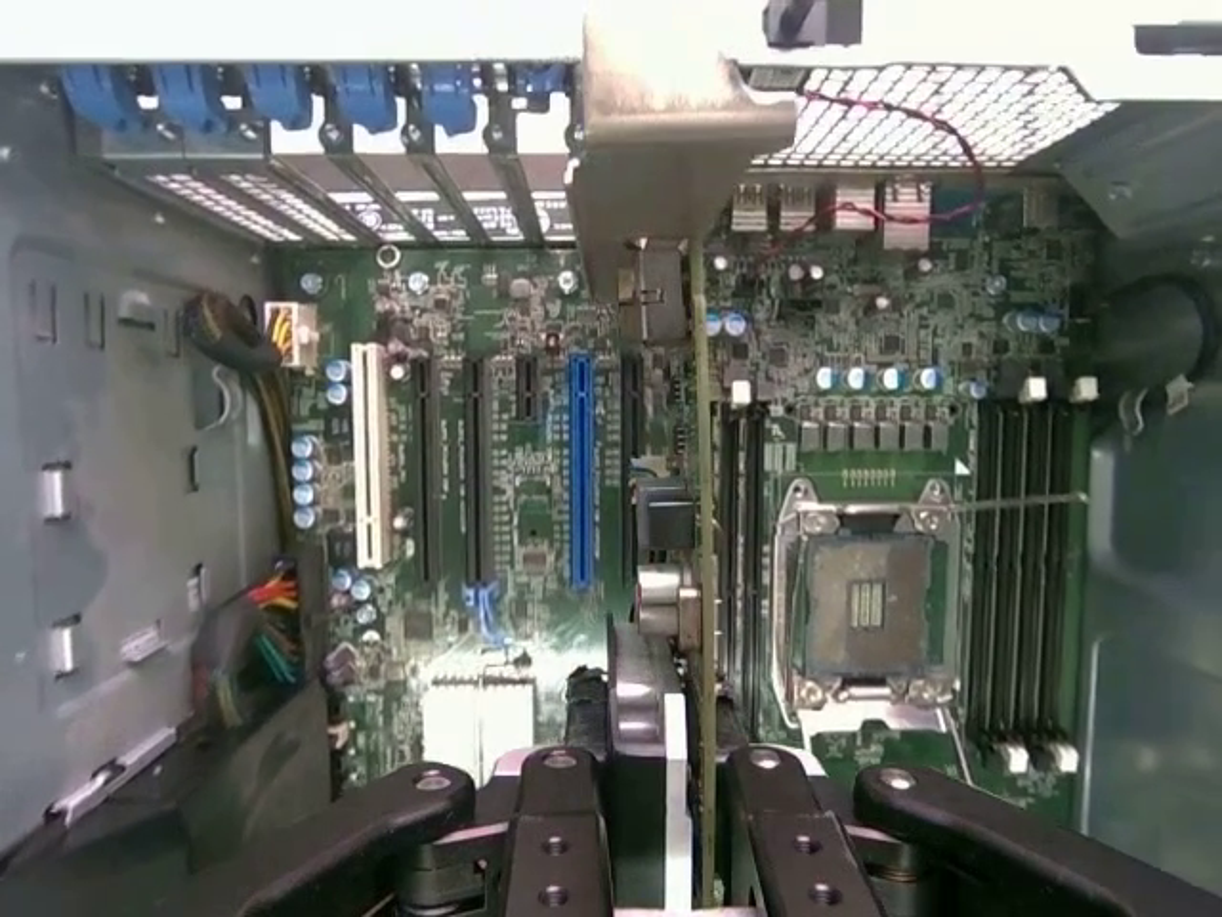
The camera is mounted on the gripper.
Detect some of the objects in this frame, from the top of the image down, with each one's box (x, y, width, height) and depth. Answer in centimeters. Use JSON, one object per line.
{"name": "blue plastic clip", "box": [61, 65, 82, 69], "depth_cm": 17.2}
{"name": "blue plastic clip", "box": [242, 65, 69, 65], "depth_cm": 17.2}
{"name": "blue plastic clip", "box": [151, 65, 78, 69], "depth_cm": 17.2}
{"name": "blue plastic clip", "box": [420, 65, 57, 73], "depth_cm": 17.1}
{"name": "blue plastic clip", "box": [328, 65, 69, 69], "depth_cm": 17.1}
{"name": "green motherboard", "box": [275, 193, 819, 628], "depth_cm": 29.7}
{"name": "white expansion slot", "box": [351, 344, 40, 225], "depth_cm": 28.4}
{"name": "blue expansion slot", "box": [567, 353, 29, 237], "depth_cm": 29.1}
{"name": "black memory slot", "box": [621, 353, 24, 233], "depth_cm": 29.4}
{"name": "black memory slot", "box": [462, 357, 31, 228], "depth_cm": 29.5}
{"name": "black memory slot", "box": [411, 357, 32, 226], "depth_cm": 29.7}
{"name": "cylindrical capacitor", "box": [325, 359, 26, 23], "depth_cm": 28.9}
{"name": "cylindrical capacitor", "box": [916, 367, 25, 25], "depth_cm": 29.2}
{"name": "cylindrical capacitor", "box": [878, 367, 29, 25], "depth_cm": 29.1}
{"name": "black memory slot", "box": [741, 405, 25, 332], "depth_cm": 30.5}
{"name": "cylindrical capacitor", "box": [292, 506, 27, 25], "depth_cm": 29.1}

